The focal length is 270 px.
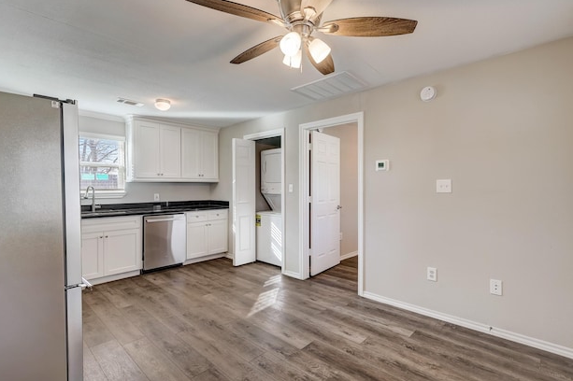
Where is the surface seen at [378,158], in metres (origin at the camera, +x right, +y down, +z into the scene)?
(1.00, -0.35, 2.97)

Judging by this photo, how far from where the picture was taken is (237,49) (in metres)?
2.15

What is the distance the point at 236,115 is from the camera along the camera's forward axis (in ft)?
13.6

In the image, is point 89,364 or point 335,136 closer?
point 89,364

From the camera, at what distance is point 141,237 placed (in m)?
3.93

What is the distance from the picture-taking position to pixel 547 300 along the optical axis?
209 cm

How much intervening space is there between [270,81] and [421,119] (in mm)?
1548

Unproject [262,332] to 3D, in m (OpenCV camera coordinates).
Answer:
(-0.21, 1.23, 2.38)

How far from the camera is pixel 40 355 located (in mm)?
1243

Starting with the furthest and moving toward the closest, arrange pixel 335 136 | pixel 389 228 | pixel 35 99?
pixel 335 136, pixel 389 228, pixel 35 99

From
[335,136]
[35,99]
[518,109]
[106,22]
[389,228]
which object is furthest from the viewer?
[335,136]

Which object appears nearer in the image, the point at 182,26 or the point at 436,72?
the point at 182,26

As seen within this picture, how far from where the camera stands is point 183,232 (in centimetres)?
429

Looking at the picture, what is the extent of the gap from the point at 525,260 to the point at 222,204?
4275 mm

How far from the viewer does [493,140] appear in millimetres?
2299

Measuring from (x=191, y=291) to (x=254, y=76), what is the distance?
2559 millimetres

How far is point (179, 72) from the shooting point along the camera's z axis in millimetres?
2560

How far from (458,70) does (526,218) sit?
1.39m

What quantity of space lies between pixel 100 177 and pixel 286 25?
3886 mm

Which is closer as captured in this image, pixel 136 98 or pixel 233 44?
pixel 233 44

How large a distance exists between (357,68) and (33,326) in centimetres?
277

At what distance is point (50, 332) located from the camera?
50.0 inches

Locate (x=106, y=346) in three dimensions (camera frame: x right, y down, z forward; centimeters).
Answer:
(-143, 124, 220)
